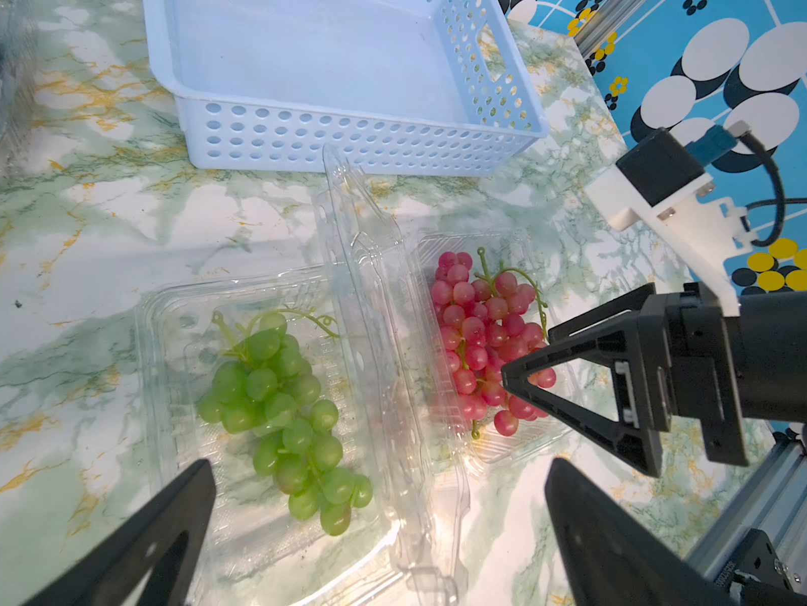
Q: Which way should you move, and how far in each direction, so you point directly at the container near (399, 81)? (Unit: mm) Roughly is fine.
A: right: 30 mm / up: 107 mm
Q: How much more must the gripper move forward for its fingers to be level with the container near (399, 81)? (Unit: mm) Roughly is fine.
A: 391 mm
